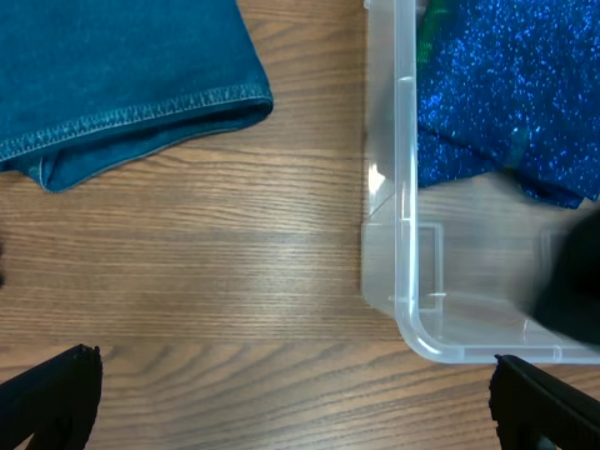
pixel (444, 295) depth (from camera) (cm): 35.4
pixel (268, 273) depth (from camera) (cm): 33.6
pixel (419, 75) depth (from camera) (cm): 34.4
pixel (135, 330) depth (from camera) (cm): 31.5
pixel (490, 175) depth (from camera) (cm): 37.5
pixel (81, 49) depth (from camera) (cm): 28.5
